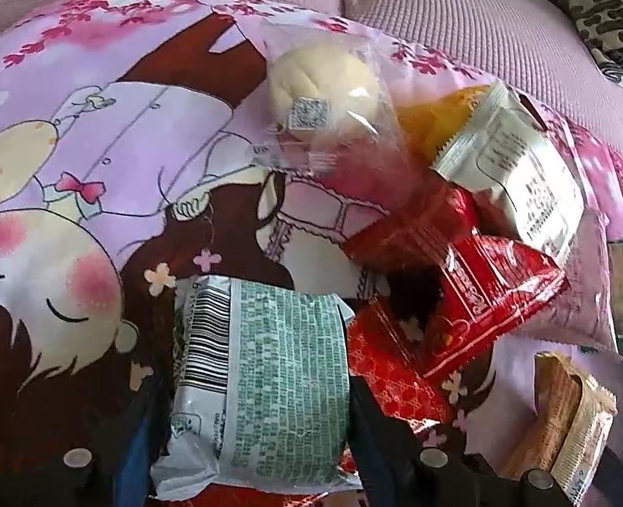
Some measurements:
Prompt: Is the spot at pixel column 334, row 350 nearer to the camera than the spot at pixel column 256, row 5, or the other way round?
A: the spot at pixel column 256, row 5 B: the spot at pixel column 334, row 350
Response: B

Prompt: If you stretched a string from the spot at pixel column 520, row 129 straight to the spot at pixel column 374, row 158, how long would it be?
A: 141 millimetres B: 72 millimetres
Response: B

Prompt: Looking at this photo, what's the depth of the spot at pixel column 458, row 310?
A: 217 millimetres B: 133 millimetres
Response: B

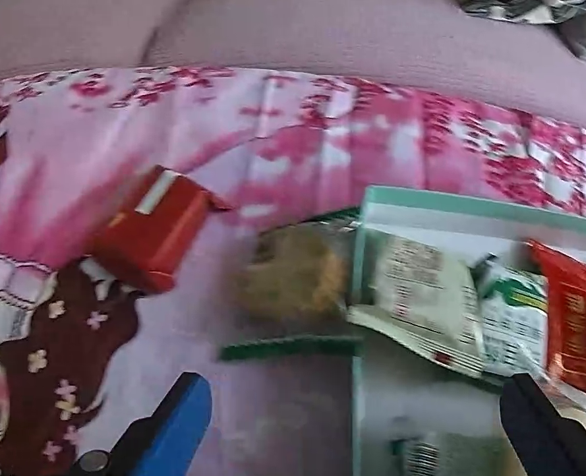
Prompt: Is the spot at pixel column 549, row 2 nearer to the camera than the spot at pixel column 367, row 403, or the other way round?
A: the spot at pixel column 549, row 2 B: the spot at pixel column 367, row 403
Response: B

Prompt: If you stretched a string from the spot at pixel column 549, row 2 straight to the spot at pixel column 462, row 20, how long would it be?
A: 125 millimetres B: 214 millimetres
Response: A

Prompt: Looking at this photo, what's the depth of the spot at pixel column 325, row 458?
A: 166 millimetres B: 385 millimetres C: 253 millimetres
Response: A

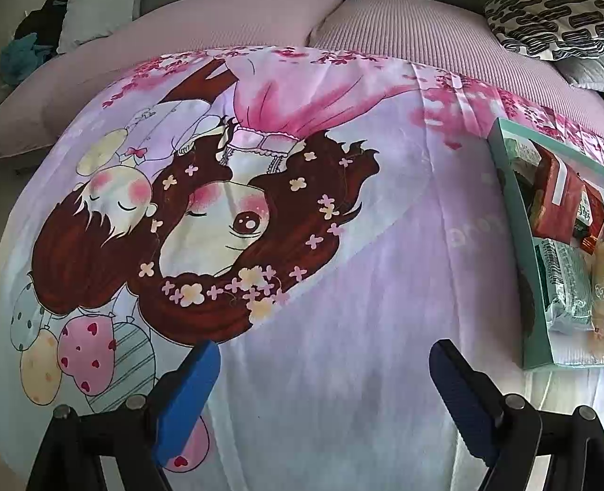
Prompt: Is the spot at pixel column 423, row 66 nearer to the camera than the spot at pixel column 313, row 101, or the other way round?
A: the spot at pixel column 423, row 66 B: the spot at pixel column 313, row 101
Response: B

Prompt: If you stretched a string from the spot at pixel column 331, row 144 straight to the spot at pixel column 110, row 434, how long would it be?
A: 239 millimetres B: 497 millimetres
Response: A

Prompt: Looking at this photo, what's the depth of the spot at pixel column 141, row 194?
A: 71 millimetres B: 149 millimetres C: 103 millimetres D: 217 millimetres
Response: D

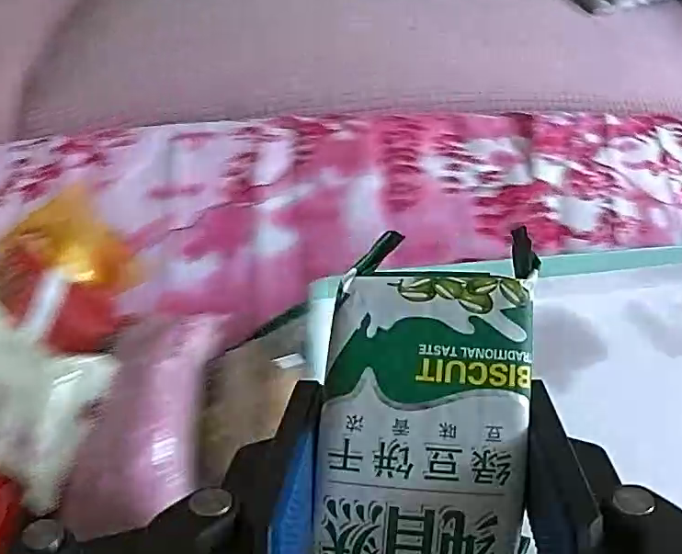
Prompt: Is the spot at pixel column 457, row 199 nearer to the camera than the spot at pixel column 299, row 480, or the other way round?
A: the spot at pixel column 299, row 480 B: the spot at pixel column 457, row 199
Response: A

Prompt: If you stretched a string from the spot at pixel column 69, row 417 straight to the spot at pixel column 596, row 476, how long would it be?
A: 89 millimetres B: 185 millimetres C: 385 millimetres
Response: B

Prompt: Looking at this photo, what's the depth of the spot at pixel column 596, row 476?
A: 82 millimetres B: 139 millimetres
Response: A

